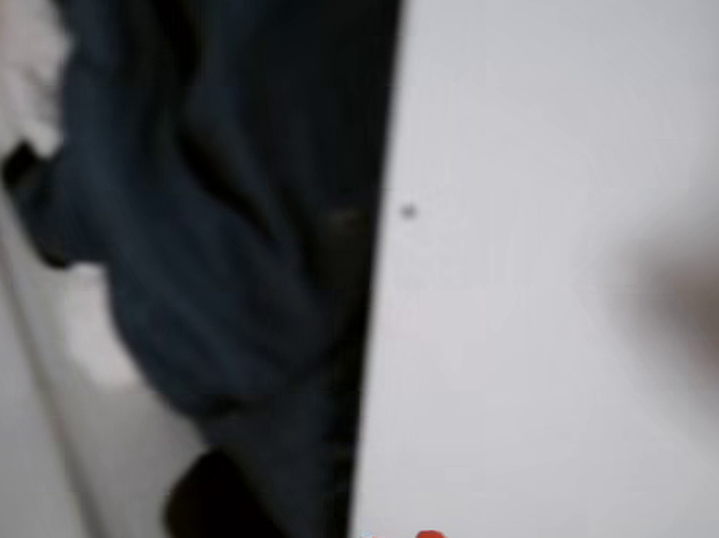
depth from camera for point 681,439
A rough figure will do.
7 in

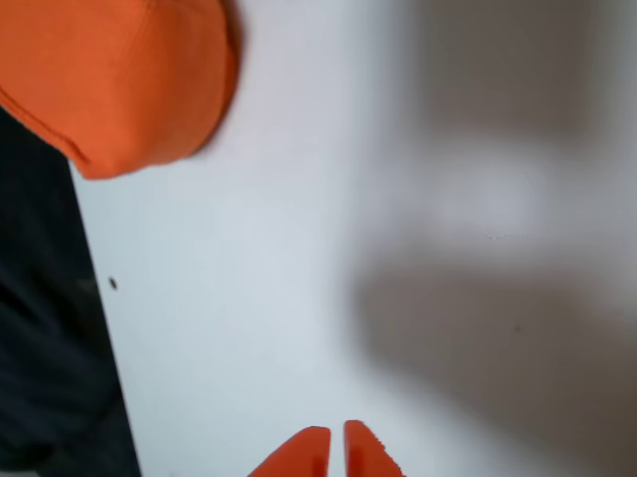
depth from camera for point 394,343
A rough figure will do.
6 in

